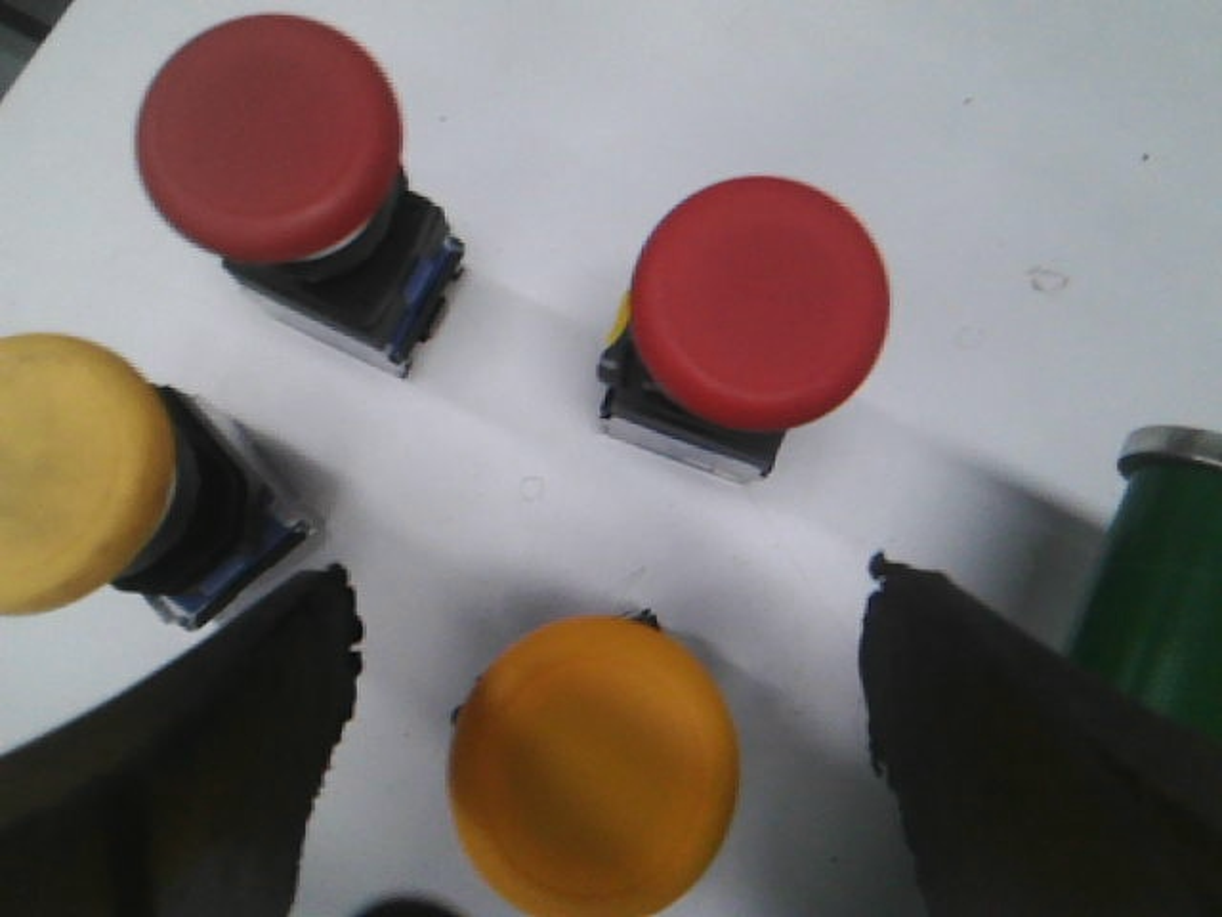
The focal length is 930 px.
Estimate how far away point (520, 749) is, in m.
0.122
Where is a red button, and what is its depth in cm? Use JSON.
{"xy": [760, 297], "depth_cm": 13.6}
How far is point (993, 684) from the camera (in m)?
0.088
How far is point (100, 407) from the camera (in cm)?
12.8
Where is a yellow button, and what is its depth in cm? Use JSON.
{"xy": [86, 434], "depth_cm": 12.8}
